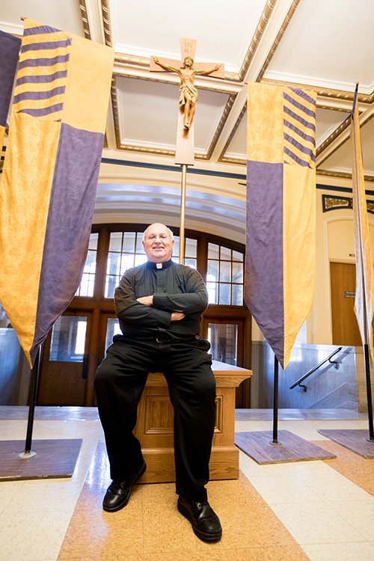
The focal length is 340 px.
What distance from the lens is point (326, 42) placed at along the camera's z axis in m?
3.15

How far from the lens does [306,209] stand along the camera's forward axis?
2.43 meters

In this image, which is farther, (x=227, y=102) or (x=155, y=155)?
(x=155, y=155)

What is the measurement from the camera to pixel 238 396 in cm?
623

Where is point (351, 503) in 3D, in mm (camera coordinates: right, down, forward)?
(747, 1012, 1537)

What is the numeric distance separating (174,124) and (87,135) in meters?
2.45

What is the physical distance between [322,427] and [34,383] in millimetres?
2311

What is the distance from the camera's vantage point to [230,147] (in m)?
4.71

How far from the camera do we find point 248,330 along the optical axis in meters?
6.50

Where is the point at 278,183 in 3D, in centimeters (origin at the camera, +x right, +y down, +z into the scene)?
(65, -69, 241)

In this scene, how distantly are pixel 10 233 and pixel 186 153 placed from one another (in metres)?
1.24

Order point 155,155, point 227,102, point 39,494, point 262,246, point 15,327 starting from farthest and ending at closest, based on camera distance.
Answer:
point 155,155 → point 227,102 → point 262,246 → point 15,327 → point 39,494

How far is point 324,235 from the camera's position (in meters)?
5.17

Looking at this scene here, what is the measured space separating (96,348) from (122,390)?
4.74m

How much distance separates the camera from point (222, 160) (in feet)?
16.2

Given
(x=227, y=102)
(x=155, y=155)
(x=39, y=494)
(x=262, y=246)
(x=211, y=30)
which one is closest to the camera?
(x=39, y=494)

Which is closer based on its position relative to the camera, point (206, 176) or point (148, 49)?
point (148, 49)

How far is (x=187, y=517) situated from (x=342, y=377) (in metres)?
3.48

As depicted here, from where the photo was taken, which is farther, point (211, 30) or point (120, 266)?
point (120, 266)

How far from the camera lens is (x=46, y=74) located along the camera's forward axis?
212cm

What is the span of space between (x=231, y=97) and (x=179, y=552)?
3.99 metres

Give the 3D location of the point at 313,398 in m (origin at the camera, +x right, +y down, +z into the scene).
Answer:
(1.85, 1.72, 4.94)

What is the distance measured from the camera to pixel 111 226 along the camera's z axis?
629 centimetres
